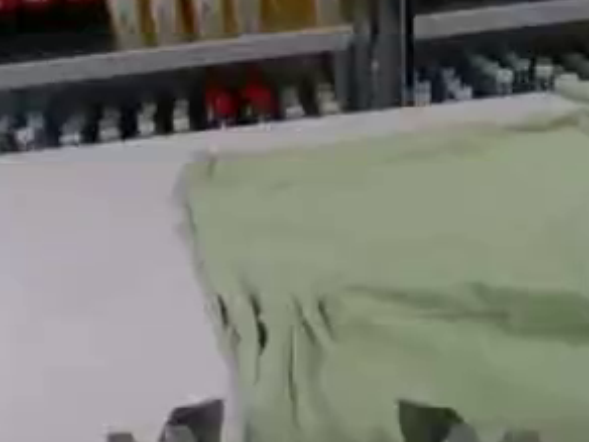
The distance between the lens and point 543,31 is 1.52 metres.
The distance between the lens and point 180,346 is 0.30 metres.
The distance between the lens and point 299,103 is 1.35 metres.
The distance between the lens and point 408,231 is 0.39 metres.
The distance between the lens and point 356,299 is 0.33 metres.
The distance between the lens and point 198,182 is 0.46 metres.
